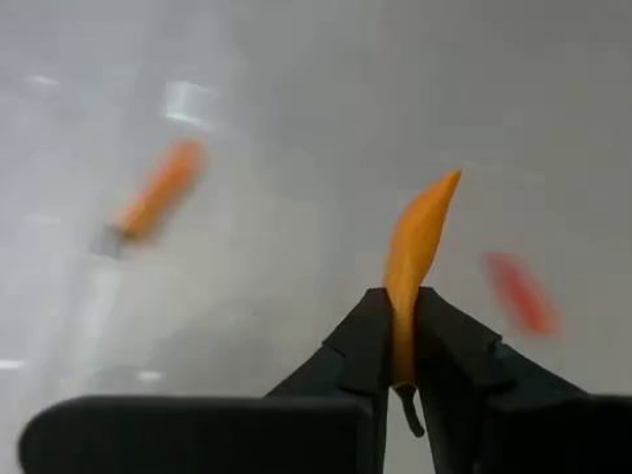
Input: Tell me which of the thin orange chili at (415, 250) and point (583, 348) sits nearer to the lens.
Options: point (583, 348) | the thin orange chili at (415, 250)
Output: the thin orange chili at (415, 250)
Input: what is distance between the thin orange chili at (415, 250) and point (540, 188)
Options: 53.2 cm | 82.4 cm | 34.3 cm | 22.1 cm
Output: 22.1 cm
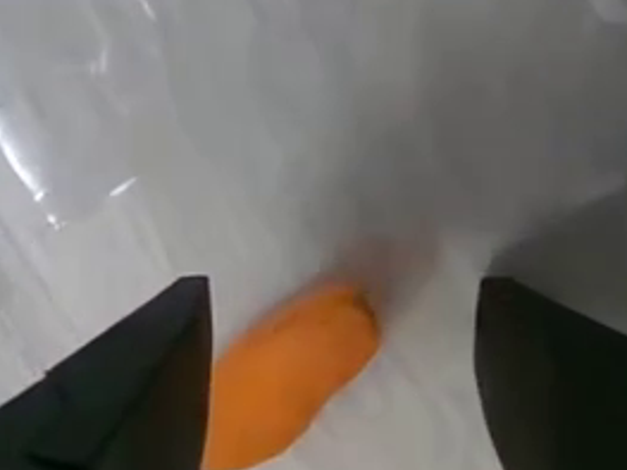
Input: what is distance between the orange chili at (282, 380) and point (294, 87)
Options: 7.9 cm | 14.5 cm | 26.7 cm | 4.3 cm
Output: 4.3 cm
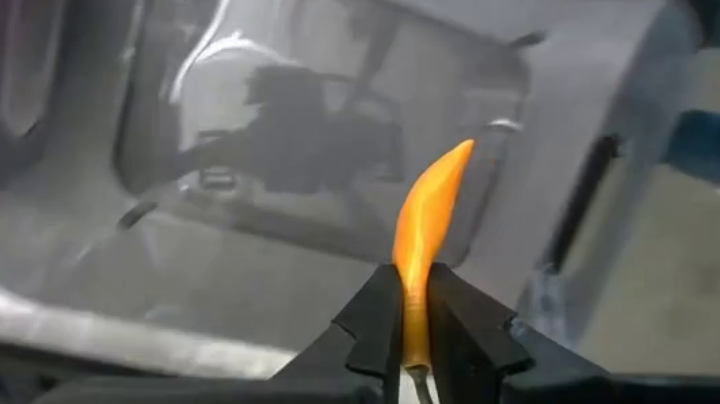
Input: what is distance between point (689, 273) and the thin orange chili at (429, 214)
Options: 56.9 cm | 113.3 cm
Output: 113.3 cm
